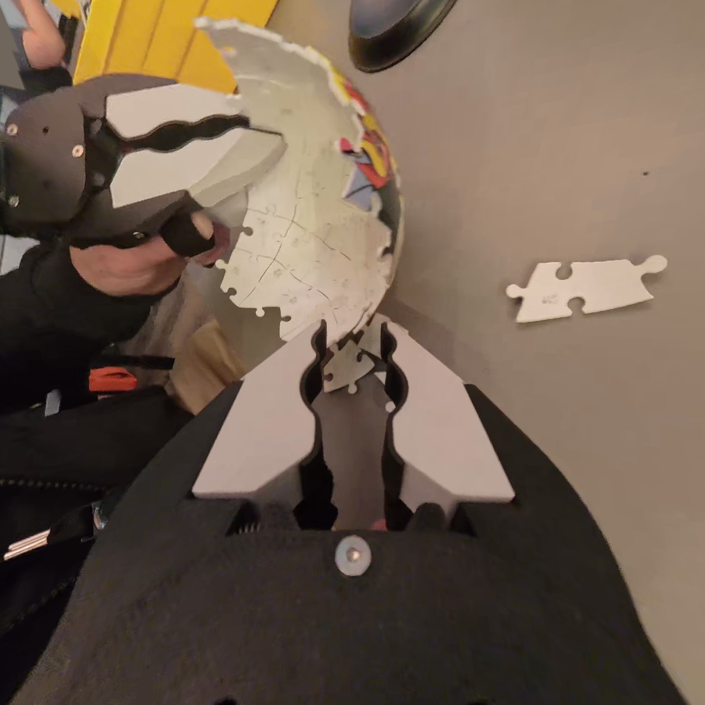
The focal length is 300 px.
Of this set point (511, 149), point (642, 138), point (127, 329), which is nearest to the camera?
point (642, 138)

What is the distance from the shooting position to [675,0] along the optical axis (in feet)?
0.350

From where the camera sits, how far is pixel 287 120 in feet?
0.470

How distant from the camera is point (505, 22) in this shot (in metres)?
0.145

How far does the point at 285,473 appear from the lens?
0.067m

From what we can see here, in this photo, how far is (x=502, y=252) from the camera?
0.135 meters

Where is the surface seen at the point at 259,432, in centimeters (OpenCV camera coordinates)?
(-2.4, 2.1, 7.6)

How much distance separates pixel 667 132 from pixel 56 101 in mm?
276

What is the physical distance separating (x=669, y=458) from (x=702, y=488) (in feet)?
0.033

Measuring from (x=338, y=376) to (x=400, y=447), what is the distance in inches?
4.54

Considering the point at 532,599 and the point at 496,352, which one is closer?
the point at 532,599

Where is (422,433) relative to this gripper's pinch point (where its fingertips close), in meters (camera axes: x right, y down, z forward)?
(0.018, 0.036, -0.076)

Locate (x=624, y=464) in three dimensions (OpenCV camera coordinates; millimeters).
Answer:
(94, 39, 103)

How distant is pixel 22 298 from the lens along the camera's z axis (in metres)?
0.250

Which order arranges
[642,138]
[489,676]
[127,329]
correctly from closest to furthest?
[489,676], [642,138], [127,329]

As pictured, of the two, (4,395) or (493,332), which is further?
(4,395)

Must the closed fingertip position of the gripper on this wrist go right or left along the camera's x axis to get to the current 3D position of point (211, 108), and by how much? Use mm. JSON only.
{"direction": "left", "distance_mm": 72}

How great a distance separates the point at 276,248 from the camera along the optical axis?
0.602ft

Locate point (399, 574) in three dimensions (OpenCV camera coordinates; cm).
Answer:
(0.8, 3.6, 4.7)

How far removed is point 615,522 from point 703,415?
1.75 inches

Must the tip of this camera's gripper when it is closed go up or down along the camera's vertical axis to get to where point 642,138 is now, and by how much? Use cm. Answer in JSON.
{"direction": "up", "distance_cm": 6.4}

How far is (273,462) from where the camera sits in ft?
0.226

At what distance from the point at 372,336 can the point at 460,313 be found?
0.168 feet

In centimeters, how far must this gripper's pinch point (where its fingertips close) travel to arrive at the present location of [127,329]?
25.9

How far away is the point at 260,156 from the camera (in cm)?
15.4

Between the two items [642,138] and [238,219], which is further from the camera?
[238,219]

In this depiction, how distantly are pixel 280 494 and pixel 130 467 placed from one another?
0.229 metres
